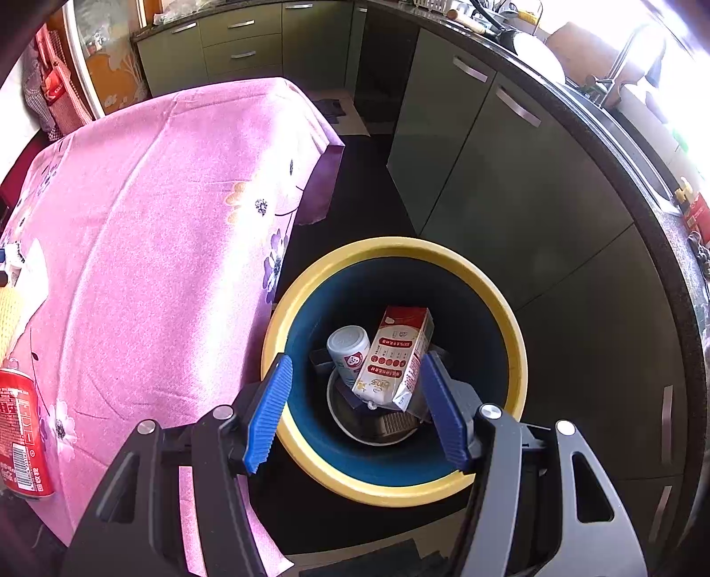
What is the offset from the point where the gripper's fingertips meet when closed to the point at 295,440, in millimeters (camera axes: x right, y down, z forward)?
(-41, 68, 41)

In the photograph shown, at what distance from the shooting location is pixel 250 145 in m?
0.22

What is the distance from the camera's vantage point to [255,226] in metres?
0.20

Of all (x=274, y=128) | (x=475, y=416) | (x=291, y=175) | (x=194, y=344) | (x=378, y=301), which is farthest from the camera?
(x=378, y=301)

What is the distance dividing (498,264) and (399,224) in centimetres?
51.8

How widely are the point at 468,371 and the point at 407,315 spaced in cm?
9.4

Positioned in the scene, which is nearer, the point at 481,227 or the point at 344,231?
the point at 481,227

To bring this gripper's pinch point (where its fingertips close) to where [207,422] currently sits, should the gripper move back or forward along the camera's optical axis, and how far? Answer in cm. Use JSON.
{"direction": "back", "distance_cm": 6.2}

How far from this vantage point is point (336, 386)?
0.32m

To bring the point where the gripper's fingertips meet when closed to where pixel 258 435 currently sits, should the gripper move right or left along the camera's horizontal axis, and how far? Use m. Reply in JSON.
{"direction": "left", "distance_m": 0.030}

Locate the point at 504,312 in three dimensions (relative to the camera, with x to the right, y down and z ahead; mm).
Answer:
(143, 18, 230)

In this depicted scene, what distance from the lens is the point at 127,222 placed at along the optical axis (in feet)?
0.58

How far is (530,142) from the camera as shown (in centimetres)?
36.5

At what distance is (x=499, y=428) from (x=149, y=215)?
271 millimetres

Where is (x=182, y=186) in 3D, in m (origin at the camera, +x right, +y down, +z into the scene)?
(-0.152, -0.095, 0.197)

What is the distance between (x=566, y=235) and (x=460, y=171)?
1.144ft

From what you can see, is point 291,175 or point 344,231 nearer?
point 291,175

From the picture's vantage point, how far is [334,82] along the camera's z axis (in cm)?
138.4

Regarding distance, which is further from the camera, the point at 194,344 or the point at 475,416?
the point at 194,344

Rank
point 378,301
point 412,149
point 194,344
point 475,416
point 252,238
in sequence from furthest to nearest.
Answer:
point 412,149, point 378,301, point 252,238, point 194,344, point 475,416

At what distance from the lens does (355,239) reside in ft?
3.17

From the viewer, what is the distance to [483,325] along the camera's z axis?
0.822ft

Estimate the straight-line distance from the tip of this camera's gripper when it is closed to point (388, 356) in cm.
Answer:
15.7

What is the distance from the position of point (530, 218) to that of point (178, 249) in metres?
0.54

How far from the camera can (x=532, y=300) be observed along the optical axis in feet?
1.52

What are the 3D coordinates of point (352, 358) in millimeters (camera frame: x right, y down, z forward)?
(0, 69, 284)

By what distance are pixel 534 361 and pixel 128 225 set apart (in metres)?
0.68
